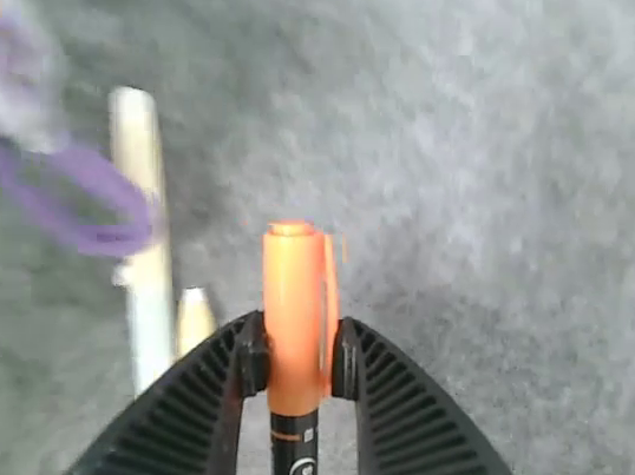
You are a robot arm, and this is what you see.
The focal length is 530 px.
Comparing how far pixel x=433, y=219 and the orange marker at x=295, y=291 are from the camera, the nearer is the orange marker at x=295, y=291.
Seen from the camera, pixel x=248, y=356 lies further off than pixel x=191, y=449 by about 3 cm.
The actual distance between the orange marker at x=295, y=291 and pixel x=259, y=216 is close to 8 cm.
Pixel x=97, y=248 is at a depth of 19 cm.
